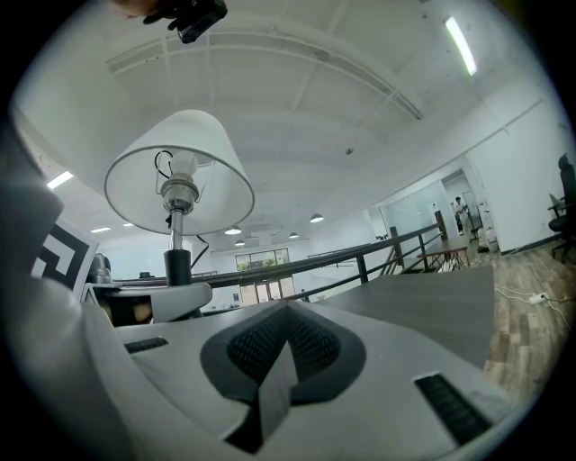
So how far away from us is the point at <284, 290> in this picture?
Roughly 8.349 m

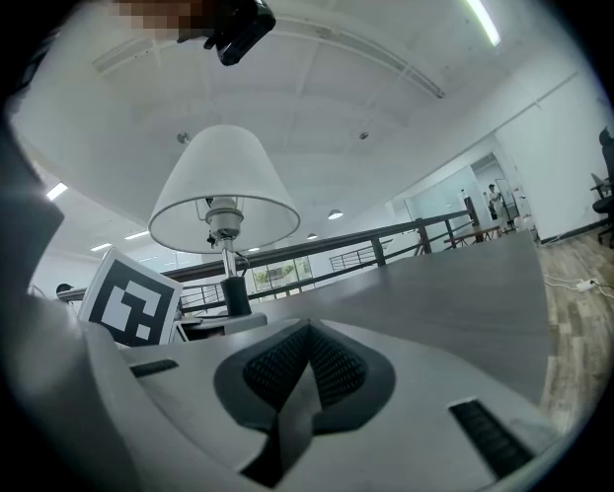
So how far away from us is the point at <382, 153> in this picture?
Roughly 3.670 m

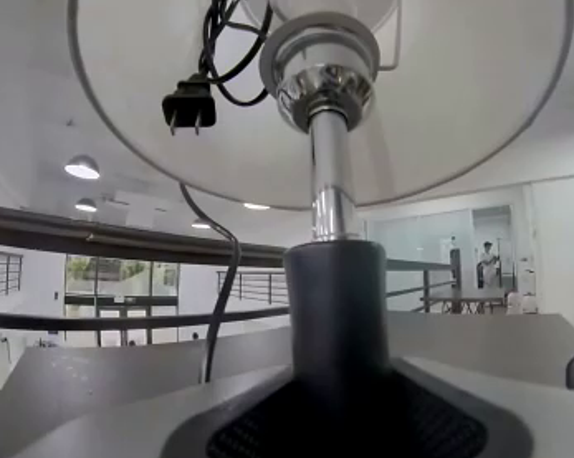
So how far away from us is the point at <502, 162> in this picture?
Roughly 2.810 m

